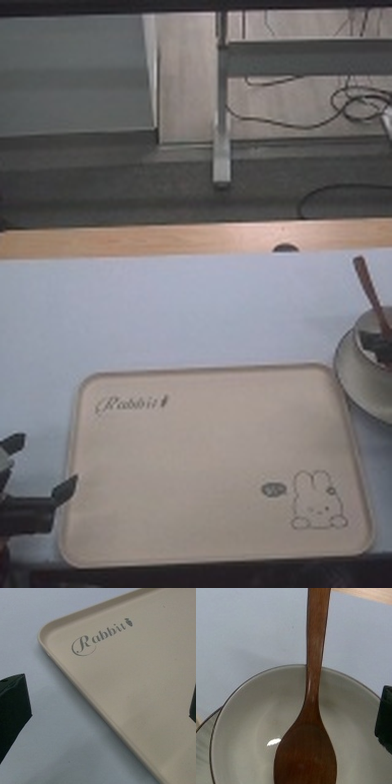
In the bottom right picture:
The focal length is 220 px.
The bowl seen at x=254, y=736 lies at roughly 17.0 centimeters from the camera.
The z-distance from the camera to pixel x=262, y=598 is 29.8 centimeters.
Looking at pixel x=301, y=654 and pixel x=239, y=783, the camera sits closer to pixel x=239, y=783.
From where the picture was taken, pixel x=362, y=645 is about 27.5 centimeters away.
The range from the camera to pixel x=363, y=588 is 35.8 centimeters.
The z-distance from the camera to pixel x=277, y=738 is 18.0 centimeters.
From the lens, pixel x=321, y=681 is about 16.3 centimeters away.
